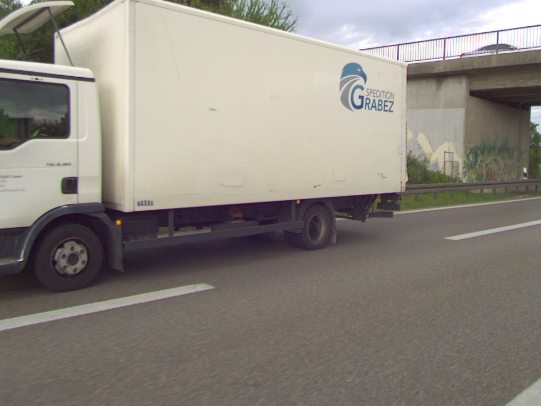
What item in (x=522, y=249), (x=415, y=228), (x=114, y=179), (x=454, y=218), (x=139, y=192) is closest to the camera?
(x=114, y=179)

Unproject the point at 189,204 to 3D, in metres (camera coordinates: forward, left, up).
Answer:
(6.30, 1.07, -0.01)

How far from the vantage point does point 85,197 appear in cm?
551

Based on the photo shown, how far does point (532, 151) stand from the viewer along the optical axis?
33153 mm

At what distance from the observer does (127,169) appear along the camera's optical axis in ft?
19.1

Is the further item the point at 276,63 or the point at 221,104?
the point at 276,63

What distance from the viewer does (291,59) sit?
7364 millimetres

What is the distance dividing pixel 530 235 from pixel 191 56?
26.4 feet

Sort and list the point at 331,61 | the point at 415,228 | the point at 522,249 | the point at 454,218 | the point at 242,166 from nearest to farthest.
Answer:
1. the point at 242,166
2. the point at 331,61
3. the point at 522,249
4. the point at 415,228
5. the point at 454,218

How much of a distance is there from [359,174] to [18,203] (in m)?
5.67

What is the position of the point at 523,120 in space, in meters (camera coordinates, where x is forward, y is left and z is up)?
(29.01, -15.11, 4.80)

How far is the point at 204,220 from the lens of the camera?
7577 mm

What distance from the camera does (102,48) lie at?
5840 millimetres

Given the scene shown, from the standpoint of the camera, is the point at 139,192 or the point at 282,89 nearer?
the point at 139,192

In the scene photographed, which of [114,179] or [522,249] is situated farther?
[522,249]

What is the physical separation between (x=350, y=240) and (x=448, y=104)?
730 inches

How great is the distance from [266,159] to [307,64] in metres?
1.70

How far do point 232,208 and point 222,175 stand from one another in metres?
1.18

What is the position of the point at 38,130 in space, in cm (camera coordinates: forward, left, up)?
(511, 252, 75)

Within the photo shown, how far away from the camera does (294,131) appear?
754 centimetres

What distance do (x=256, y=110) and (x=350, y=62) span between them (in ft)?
7.70

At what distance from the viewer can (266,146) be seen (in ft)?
23.4

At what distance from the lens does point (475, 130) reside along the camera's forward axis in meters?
25.0
